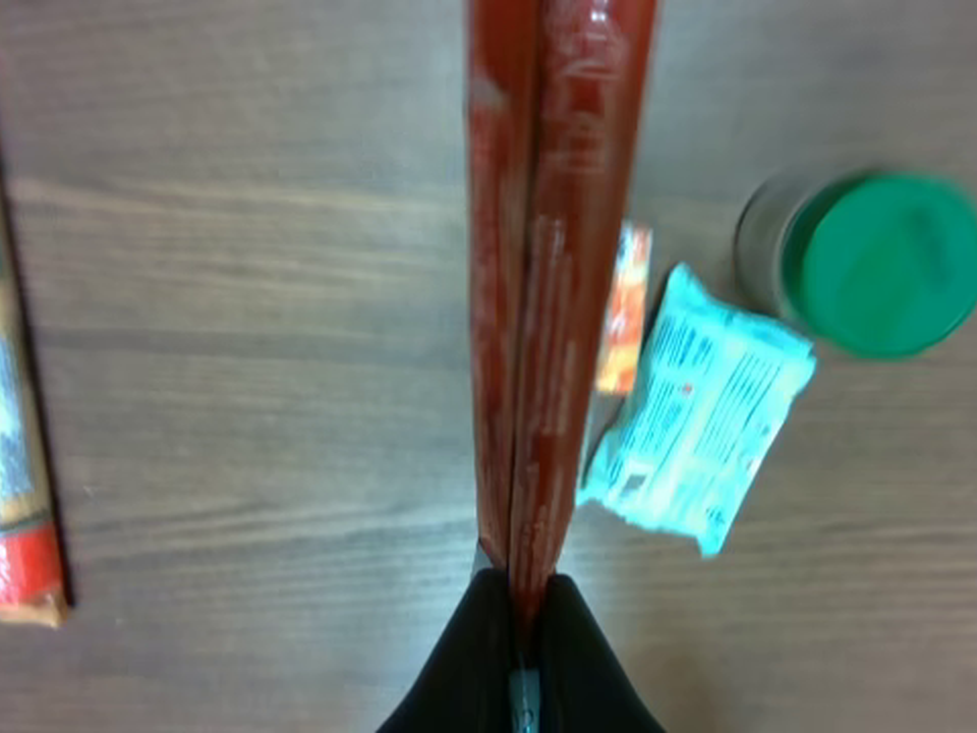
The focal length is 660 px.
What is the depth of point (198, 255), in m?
0.315
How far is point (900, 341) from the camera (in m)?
0.238
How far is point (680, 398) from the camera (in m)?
0.307
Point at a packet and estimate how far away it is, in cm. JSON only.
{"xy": [727, 367], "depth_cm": 30.0}
